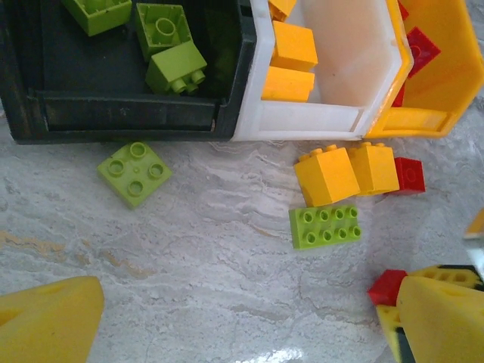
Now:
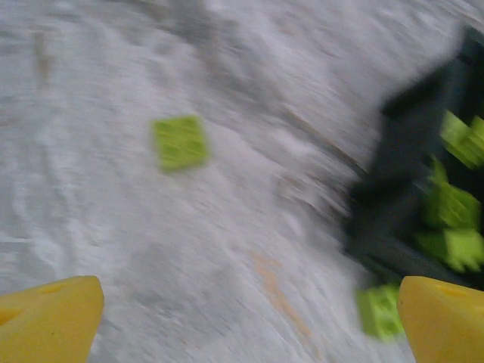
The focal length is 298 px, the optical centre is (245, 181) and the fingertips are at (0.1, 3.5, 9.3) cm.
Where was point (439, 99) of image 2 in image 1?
out of view
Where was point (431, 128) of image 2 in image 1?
out of view
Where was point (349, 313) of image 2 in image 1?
[105, 199]
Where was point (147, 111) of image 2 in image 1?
out of view
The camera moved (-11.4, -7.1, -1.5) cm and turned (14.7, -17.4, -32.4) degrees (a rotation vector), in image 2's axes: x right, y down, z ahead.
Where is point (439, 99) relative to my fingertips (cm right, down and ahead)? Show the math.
Same point in image 1: out of view, so can't triangulate
Depth ~ 19.1 cm
Right of the camera ~ 12.6 cm
Down from the camera ~ -5.4 cm
From the fingertips = (right, down, depth) - fingertips = (12.6, -5.4, 19.1) - (0.1, 3.5, 9.3) = (12.5, -8.9, 9.8) cm
Is that point where the fingertips would close? no
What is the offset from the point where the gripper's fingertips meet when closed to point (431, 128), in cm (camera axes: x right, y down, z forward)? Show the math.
Same point in image 1: out of view, so can't triangulate
Depth ~ 17.9 cm
Right of the camera = (x - centre x) * depth / focal length = (431 - 245) * 17.9 / 298 = 11.2 cm
Down from the camera = (y - centre y) * depth / focal length = (128 - 181) * 17.9 / 298 = -3.2 cm
From the fingertips = (right, down, depth) - fingertips = (11.2, -3.2, 17.9) - (0.1, 3.5, 9.3) = (11.1, -6.7, 8.6) cm
Is that point where the fingertips would close? no
